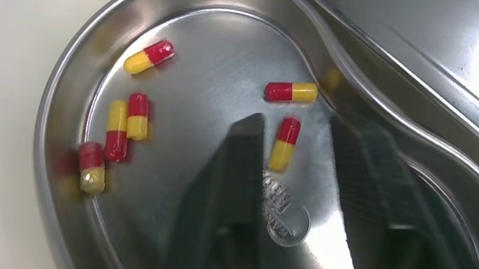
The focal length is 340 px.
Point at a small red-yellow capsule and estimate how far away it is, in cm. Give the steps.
Pixel: (156, 53)
Edge pixels: (125, 69), (171, 45)
Size in pixels = √((171 − 125)² + (69 − 45)²) = 52 px
True size ≈ 2.0 cm
Depth = focal length × true size / size in pixels = 340 × 2.0 / 52 = 13.1 cm
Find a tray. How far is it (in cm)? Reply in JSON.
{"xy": [242, 32], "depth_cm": 14.1}
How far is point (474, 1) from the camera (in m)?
0.151
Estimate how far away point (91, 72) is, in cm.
12.6
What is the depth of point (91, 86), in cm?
12.6
